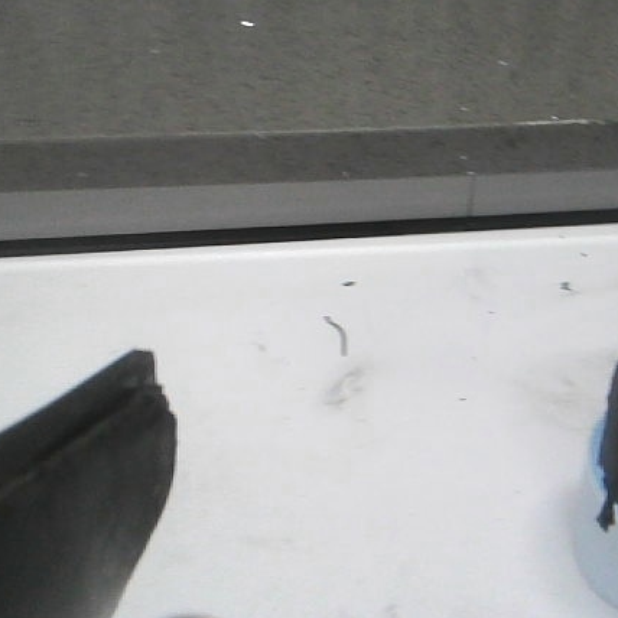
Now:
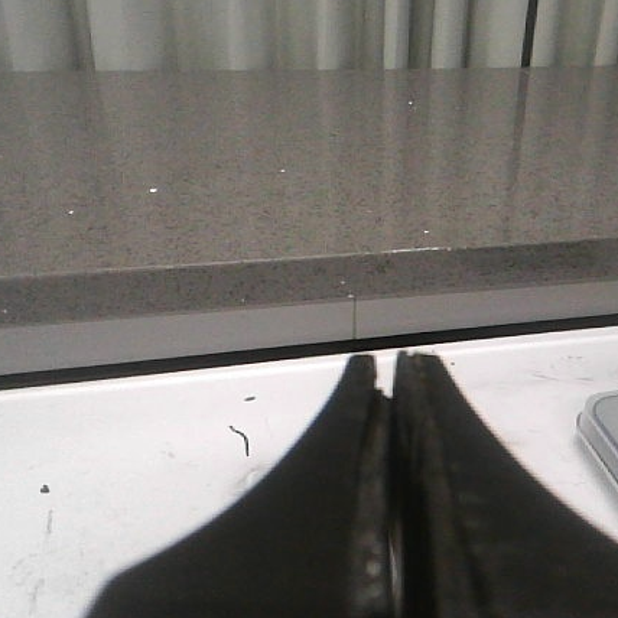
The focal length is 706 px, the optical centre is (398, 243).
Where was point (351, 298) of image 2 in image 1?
[471, 175]
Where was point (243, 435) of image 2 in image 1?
[339, 329]
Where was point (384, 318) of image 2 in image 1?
[509, 198]
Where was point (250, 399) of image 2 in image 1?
[348, 284]
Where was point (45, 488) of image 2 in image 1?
hidden
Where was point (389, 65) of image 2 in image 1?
out of view
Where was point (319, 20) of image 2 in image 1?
out of view
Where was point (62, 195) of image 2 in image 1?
[146, 27]
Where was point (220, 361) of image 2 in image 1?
[320, 235]
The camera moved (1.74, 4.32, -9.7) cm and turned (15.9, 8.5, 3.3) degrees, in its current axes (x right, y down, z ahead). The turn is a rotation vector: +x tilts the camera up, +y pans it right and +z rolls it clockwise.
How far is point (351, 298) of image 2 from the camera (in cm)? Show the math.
Same point in image 1: (471, 175)
Lens distortion: small
Without the rotation = (471, 175) rotated by (-15.9, -8.5, -3.3) degrees = (367, 372)
Shift in y = 372 - 298 = 74 px
Pixels from centre = 372 - 243 = 129 px
Depth = (focal length × move down - pixels from centre × move ahead) / shift = (706 × 4.32 - 129 × (-9.7)) / 74 = (3049.92 - (-1251.3)) / 74 = 4301.22 / 74 = 58.1 cm
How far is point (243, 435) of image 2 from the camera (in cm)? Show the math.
Same point in image 1: (339, 329)
Lens distortion: small
Without the rotation = (339, 329) rotated by (-15.9, -8.5, -3.3) degrees = (233, 553)
Shift in y = 553 - 435 = 118 px
Pixels from centre = 553 - 243 = 310 px
Depth = (focal length × move down - pixels from centre × move ahead) / shift = (706 × 4.32 - 310 × (-9.7)) / 118 = (3049.92 - (-3007)) / 118 = 6056.92 / 118 = 51.3 cm
